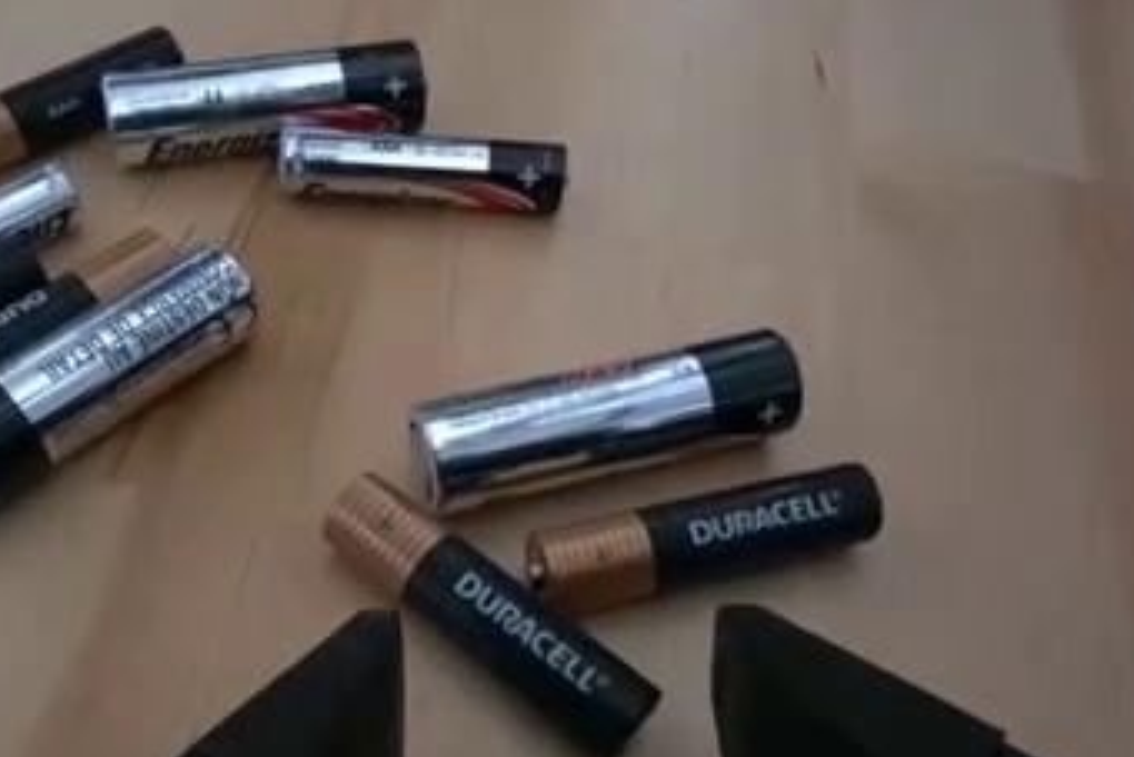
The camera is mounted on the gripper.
(1) Give me a length estimate for the battery at (205, 111). In cm, please. Roughly is fine.
Solution: 5cm
